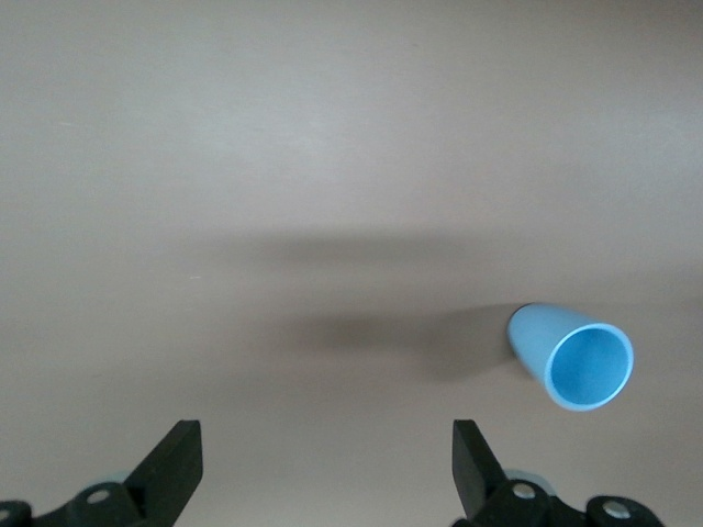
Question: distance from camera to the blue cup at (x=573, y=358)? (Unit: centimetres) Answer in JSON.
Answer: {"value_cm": 43.4}

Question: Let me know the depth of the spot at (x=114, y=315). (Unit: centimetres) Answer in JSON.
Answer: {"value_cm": 41.7}

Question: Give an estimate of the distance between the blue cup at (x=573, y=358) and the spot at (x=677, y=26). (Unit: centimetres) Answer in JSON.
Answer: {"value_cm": 33.8}

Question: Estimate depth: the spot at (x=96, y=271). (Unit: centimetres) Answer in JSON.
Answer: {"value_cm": 40.6}

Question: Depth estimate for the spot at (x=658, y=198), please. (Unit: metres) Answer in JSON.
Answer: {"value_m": 0.445}

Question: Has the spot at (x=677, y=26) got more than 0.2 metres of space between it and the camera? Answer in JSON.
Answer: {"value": true}

